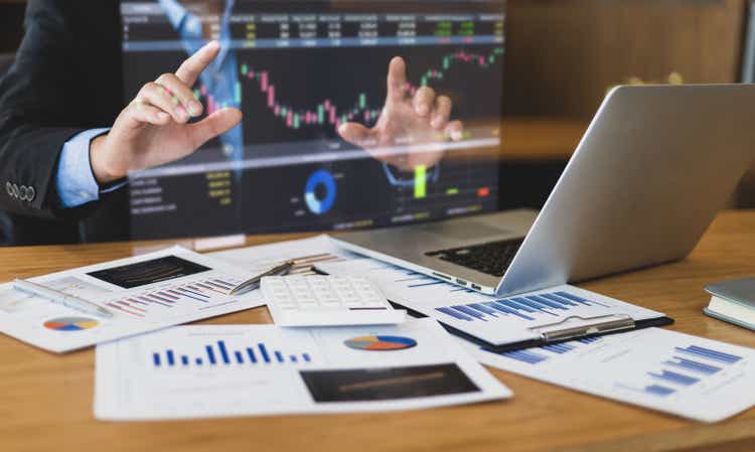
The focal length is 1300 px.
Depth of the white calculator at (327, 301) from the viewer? 109.1cm
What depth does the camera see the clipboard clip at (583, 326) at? 107.3cm
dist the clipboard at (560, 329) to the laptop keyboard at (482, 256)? 24.3cm
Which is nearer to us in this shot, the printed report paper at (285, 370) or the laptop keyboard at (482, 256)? The printed report paper
